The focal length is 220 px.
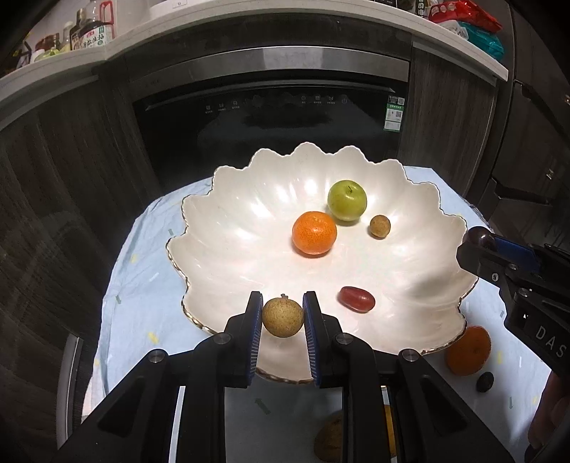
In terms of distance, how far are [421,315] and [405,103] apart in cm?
44.0

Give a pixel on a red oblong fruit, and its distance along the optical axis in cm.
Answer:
[357,299], 17.5 cm

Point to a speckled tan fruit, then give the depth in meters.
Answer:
[283, 318], 0.101 meters

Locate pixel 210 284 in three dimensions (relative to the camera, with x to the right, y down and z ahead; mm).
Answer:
(-59, 35, 172)

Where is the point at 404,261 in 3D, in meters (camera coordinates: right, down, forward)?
(0.133, 0.021, 0.212)

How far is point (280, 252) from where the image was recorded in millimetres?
233

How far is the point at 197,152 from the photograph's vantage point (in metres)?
0.429

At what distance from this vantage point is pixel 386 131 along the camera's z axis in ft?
1.330

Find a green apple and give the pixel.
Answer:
(346, 200)

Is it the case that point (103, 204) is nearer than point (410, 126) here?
Yes

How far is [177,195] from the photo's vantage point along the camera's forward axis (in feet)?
1.057

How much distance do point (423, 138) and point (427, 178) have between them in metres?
0.168

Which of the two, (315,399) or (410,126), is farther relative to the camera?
(410,126)

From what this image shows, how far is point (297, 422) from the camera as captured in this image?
0.124 m

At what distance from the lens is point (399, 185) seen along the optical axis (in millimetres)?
244

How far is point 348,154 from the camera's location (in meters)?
0.271

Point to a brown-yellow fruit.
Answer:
(333, 440)

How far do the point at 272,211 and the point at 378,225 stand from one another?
0.417 feet

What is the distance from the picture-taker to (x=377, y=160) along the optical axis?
0.464 metres

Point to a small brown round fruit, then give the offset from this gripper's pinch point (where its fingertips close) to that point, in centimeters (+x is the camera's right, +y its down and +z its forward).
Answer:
(379,225), offset (10.9, -5.4, 9.7)

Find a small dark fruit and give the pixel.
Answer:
(485, 382)

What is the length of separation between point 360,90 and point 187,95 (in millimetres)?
341

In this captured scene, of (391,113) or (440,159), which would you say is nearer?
(391,113)
